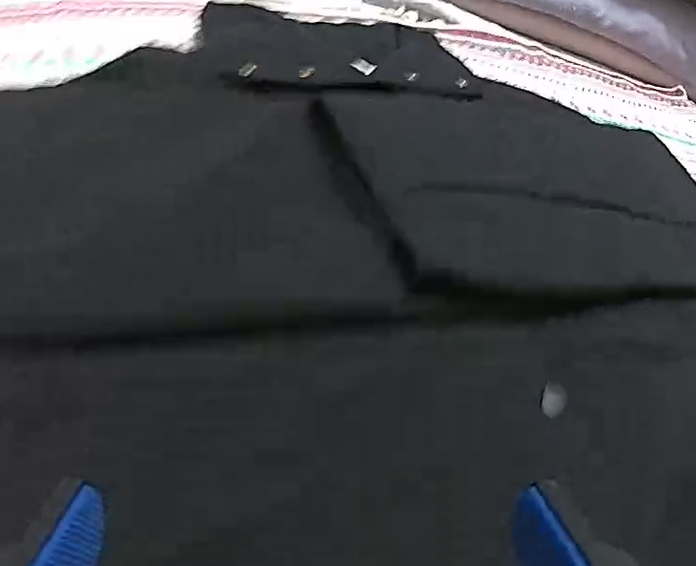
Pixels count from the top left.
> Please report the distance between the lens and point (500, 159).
387 millimetres.
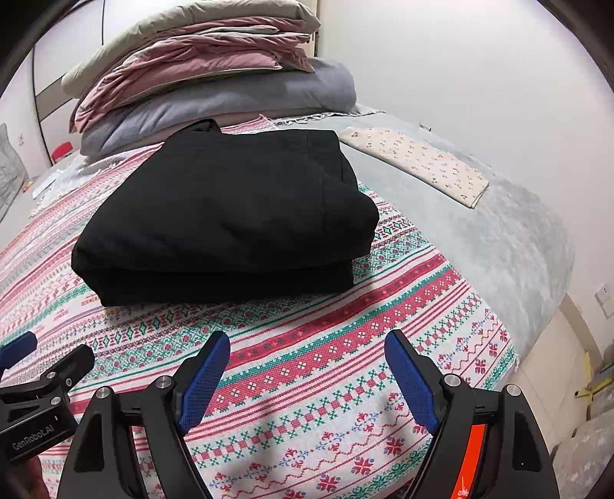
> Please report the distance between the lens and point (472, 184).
376 millimetres.
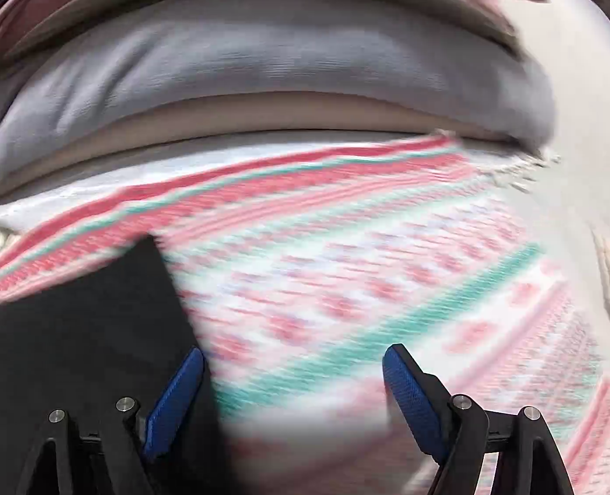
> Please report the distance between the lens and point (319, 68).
167 millimetres.
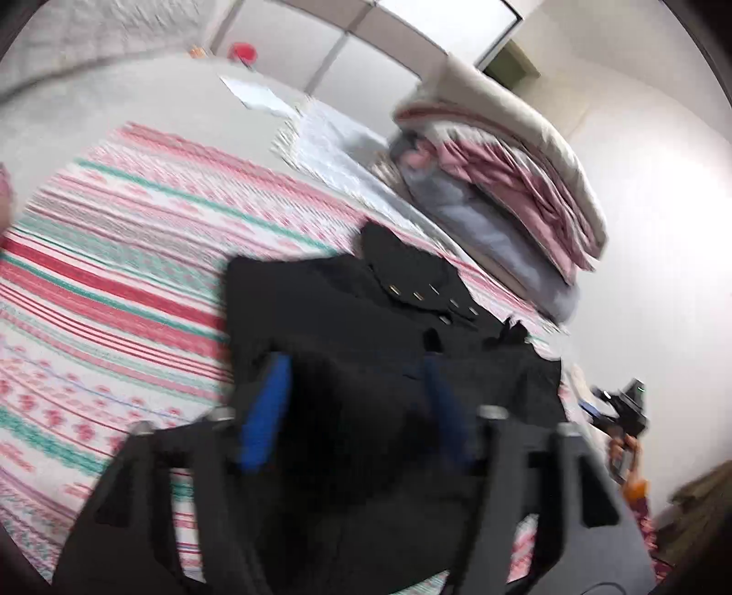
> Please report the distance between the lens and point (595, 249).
682 millimetres.
